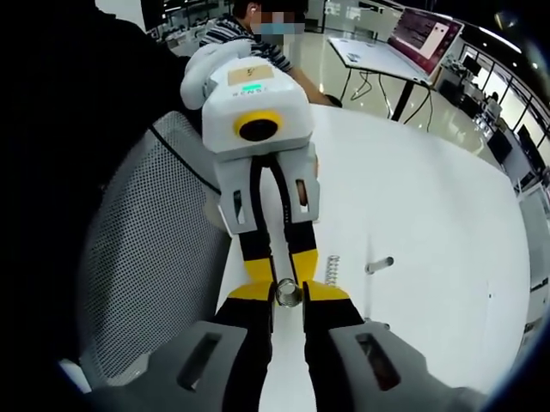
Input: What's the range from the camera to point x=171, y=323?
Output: 17 cm
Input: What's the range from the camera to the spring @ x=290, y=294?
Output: 11 cm
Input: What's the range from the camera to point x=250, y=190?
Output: 14 cm
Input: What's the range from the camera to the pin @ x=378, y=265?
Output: 20 cm
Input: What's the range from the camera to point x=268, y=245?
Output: 14 cm
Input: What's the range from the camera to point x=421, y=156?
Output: 35 cm
